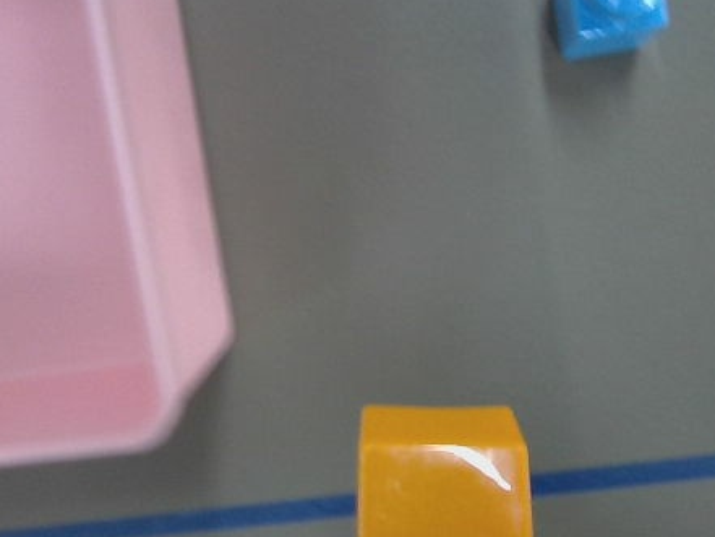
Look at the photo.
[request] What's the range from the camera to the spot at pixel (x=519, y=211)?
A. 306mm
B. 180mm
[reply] A
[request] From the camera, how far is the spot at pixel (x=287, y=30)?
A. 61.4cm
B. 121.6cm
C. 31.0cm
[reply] C
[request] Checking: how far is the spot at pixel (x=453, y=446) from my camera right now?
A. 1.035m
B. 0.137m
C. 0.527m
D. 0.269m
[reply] B
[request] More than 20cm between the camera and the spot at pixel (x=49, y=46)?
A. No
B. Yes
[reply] B
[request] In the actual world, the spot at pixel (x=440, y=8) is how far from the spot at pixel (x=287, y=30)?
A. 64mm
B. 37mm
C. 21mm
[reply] A
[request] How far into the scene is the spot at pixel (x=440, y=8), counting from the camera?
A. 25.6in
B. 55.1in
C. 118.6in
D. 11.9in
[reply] D
